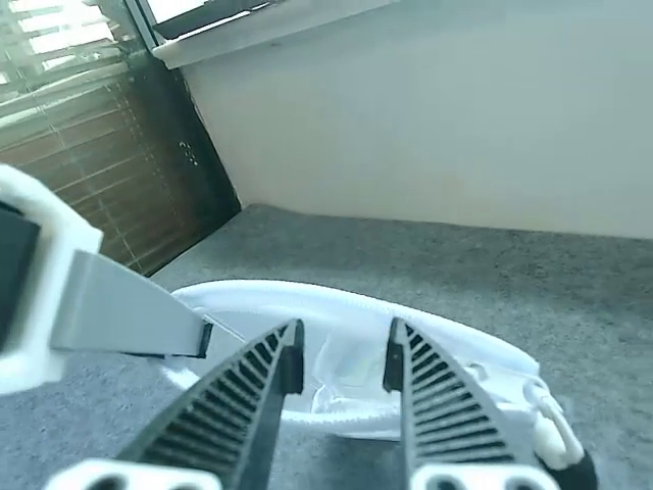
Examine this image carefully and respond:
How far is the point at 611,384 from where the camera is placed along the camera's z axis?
30.0 cm

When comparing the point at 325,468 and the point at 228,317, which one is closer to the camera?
the point at 228,317

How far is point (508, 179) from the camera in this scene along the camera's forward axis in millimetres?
452

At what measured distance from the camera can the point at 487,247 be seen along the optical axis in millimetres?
469

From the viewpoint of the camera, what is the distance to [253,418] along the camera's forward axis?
9.4 centimetres

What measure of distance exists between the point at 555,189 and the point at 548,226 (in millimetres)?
43

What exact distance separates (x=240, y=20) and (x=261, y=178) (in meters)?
0.258

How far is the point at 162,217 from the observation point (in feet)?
2.154

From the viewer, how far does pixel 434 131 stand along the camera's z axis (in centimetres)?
46.6

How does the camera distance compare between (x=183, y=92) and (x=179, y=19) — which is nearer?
(x=179, y=19)

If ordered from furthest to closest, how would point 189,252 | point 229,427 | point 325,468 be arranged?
1. point 189,252
2. point 325,468
3. point 229,427

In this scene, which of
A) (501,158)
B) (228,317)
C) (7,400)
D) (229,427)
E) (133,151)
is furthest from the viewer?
(133,151)

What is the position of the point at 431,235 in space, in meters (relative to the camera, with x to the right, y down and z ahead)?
(0.105, -0.012, 0.521)

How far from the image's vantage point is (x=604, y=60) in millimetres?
346

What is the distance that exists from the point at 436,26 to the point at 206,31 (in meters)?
0.240

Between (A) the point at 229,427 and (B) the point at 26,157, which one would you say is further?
(B) the point at 26,157

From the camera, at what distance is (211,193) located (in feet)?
2.299

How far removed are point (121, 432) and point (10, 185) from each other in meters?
0.375

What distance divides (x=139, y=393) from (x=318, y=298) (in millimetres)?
364

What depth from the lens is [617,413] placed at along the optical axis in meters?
0.281

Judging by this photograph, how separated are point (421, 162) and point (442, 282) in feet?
0.451

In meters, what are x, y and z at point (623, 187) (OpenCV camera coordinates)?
(0.243, -0.050, 0.393)

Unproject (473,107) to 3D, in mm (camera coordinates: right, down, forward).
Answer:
(125, -127, 426)
